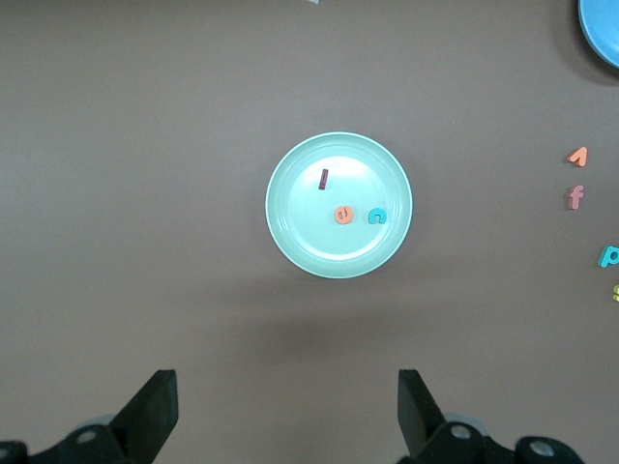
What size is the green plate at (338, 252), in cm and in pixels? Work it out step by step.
Physical span: about 19.7 cm
Edges: (265, 205), (412, 205)
Apparent span = 412 - 265 = 147 px
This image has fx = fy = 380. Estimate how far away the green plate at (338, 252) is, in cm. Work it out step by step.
Depth = focal length * physical span / apparent span = 380 * 19.7 / 147 = 50.9 cm
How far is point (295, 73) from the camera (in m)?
0.51
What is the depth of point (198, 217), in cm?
53.5
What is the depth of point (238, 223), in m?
0.54
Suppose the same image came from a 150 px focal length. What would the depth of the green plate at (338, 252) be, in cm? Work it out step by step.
Depth = focal length * physical span / apparent span = 150 * 19.7 / 147 = 20.1 cm
